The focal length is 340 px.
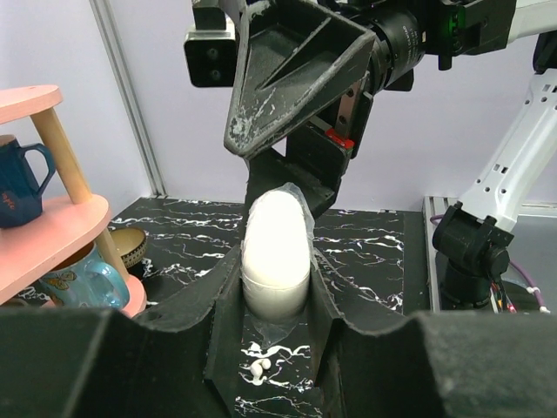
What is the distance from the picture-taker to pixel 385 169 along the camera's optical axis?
78.6 cm

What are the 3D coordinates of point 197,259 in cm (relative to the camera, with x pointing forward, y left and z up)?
(68.2, 16.6, -9.4)

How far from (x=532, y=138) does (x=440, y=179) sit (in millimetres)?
367

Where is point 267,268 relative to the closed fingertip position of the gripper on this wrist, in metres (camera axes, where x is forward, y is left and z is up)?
(-0.042, 0.002, 0.001)

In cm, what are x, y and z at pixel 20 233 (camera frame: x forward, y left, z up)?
(45.1, 34.9, -2.9)

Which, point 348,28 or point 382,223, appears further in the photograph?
point 382,223

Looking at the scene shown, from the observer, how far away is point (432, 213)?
2.400 ft

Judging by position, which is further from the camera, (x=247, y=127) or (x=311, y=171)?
(x=311, y=171)

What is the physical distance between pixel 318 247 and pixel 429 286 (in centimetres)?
21.2

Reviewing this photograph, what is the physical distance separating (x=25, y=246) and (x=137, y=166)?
0.549 m

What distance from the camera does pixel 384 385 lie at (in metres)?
0.038

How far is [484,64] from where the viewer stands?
629 millimetres

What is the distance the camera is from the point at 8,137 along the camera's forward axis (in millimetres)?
450

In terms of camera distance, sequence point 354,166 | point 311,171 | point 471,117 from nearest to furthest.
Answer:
point 311,171 → point 471,117 → point 354,166

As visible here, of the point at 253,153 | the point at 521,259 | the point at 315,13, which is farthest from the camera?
the point at 521,259

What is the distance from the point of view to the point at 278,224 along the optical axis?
0.396 ft

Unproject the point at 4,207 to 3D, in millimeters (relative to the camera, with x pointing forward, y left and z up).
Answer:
(444, 364, 6)

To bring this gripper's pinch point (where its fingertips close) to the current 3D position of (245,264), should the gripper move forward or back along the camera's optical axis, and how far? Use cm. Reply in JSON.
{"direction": "back", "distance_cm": 3.5}

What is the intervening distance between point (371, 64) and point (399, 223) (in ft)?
1.773

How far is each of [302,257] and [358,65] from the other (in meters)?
0.095

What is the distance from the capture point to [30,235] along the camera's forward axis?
444mm

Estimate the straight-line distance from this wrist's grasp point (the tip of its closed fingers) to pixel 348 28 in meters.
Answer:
0.107

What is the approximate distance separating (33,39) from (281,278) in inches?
31.58

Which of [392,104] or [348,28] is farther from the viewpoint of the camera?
[392,104]

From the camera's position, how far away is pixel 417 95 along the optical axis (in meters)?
0.686

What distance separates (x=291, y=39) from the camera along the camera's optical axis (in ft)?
0.565

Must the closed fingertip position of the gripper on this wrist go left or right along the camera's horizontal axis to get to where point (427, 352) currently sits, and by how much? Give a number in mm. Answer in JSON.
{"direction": "right", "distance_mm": 16}
